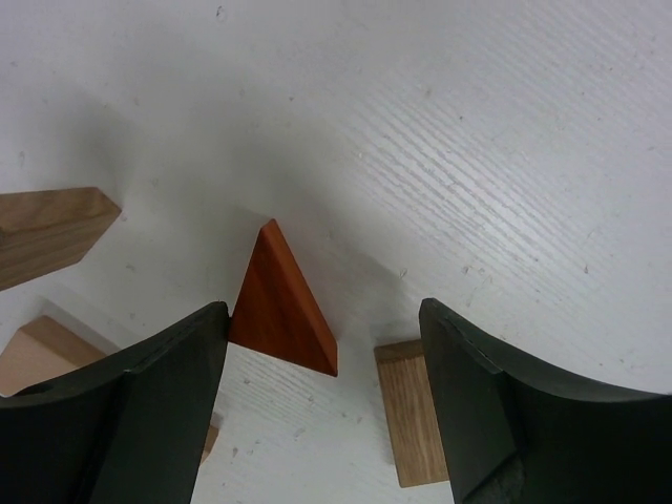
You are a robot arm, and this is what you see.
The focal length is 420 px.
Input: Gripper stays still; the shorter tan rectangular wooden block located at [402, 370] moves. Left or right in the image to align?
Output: Left.
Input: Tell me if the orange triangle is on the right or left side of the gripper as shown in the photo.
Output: Left.
